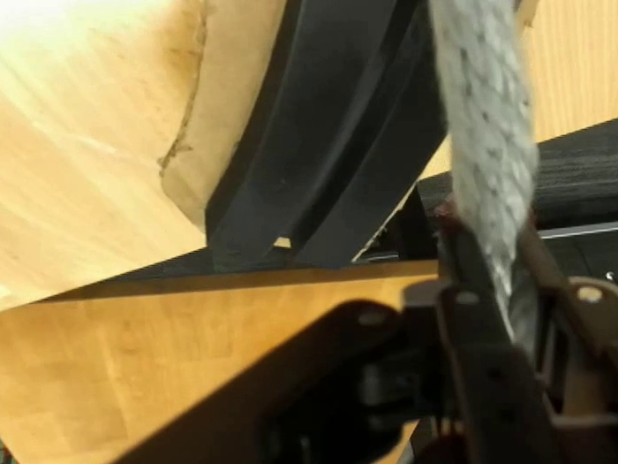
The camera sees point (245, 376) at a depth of 104 millimeters.
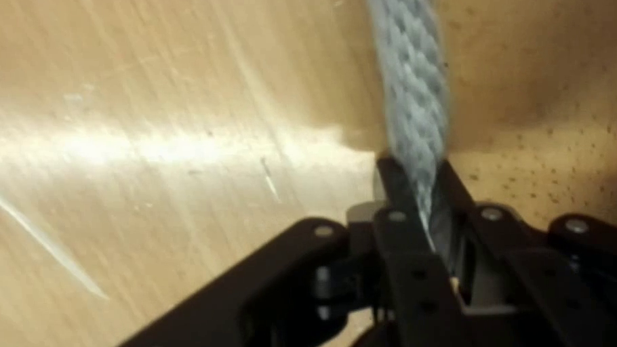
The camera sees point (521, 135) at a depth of 154 millimeters.
